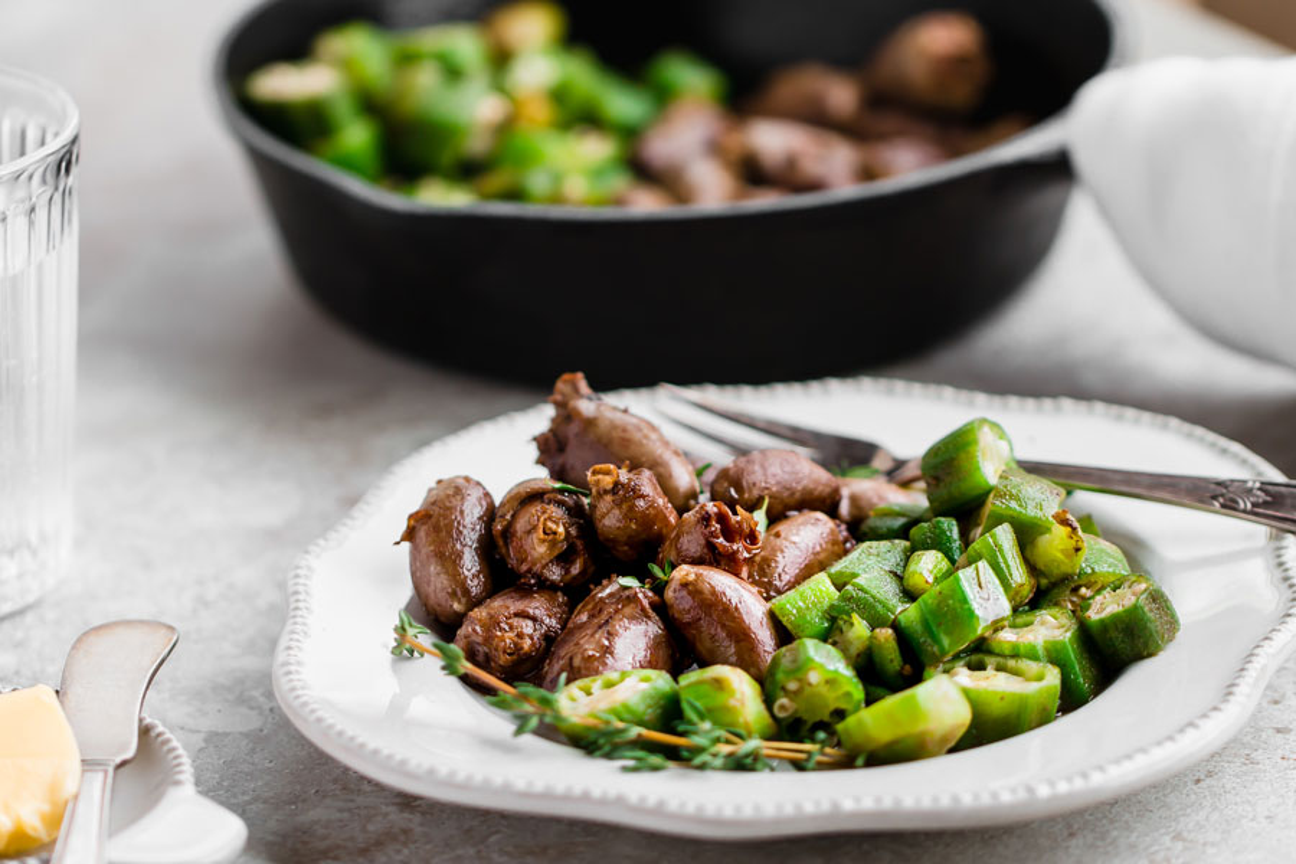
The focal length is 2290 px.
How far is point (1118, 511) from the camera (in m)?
0.53
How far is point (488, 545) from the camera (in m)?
0.50
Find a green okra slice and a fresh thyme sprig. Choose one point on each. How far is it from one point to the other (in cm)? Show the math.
Green okra slice: at (909, 723), depth ≈ 44.4 cm
Fresh thyme sprig: at (617, 732), depth ≈ 44.7 cm
Difference in the image plane ≈ 5.7 cm
Depth difference = 44.7 - 44.4 = 0.3 cm
Straight-line distance = √(difference in the image plane² + depth difference²) = √(5.7² + 0.3²) = 5.7 cm
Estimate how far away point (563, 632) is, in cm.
48.0
